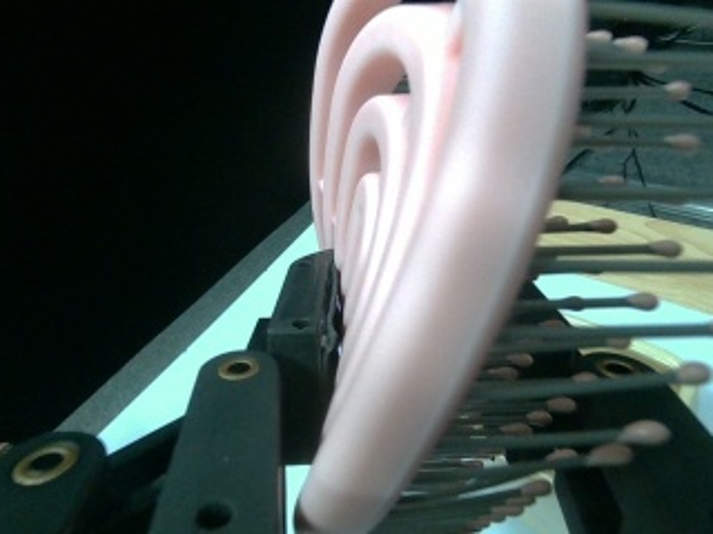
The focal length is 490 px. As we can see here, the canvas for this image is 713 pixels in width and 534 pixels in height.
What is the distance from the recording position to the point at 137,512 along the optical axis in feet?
0.19

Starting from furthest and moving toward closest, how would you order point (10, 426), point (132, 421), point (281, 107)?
point (281, 107), point (10, 426), point (132, 421)

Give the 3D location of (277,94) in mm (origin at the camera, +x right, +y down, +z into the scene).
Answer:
(-182, -397, 1110)

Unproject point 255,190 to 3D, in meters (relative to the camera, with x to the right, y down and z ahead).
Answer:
(-0.243, -0.184, 1.157)

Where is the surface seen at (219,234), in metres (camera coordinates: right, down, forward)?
(-0.320, -0.075, 1.128)

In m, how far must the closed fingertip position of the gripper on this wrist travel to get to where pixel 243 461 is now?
0.06

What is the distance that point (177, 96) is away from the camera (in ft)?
3.09

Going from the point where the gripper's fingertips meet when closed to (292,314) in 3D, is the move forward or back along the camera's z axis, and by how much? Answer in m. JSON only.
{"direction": "back", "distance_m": 0.028}

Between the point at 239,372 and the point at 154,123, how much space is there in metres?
0.97

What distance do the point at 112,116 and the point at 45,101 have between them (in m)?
0.11

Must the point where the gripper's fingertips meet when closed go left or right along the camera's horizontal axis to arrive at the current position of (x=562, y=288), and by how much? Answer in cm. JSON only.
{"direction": "right", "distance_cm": 15.8}

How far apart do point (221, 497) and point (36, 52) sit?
0.94 meters

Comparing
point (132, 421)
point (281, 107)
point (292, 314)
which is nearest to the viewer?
point (292, 314)

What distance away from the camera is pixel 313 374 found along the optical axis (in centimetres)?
7.9

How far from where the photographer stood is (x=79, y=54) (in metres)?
0.80

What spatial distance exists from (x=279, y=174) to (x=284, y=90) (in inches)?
7.79

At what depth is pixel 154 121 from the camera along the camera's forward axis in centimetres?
92.3

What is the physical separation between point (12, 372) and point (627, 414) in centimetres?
109.4

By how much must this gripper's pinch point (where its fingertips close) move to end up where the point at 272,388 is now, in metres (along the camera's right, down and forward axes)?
(-0.019, 0.011, -0.045)

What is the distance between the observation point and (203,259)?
1.12 metres

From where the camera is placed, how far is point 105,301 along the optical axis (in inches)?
38.51

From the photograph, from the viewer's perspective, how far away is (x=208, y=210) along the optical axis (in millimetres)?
1077

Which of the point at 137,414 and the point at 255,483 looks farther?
the point at 137,414

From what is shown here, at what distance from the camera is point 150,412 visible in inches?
18.41

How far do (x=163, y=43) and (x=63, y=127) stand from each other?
23.9 centimetres

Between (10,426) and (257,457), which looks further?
(10,426)

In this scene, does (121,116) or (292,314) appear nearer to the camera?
(292,314)
